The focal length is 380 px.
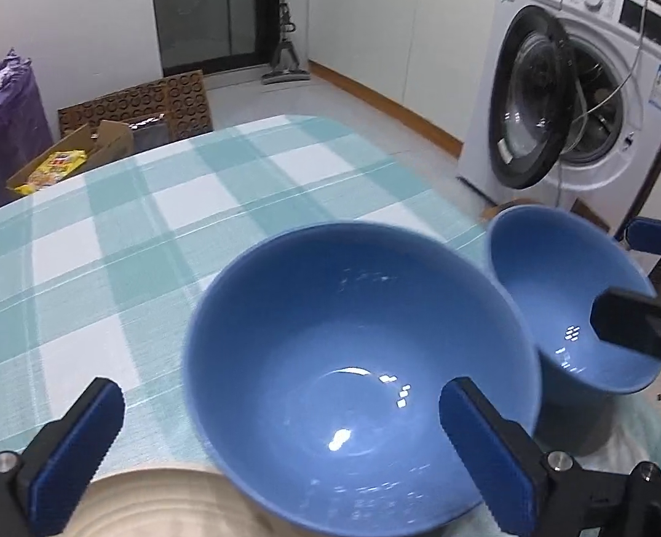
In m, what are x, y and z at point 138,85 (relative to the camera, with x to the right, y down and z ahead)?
(-0.579, -0.576, 0.965)

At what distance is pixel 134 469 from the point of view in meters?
0.164

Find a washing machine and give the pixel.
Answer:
(579,95)

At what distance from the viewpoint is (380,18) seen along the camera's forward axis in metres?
1.363

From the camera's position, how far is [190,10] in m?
1.425

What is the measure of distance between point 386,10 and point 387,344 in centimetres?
157.5

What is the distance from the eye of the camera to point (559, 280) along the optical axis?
294mm

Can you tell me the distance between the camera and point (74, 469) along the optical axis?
0.064 meters

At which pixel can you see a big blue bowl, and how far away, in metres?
[364, 385], 0.240 metres

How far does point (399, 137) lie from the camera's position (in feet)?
4.892

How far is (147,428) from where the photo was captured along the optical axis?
21.2cm

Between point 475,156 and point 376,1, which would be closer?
point 475,156

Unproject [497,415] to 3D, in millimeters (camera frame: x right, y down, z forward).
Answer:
(45, 38, 88)

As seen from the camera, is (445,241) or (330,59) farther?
(330,59)

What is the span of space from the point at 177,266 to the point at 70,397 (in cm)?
14.8

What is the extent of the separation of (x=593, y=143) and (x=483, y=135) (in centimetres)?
37.9

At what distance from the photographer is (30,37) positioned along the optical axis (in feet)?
2.180

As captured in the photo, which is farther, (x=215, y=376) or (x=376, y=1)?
(x=376, y=1)

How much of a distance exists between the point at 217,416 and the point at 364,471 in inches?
3.64
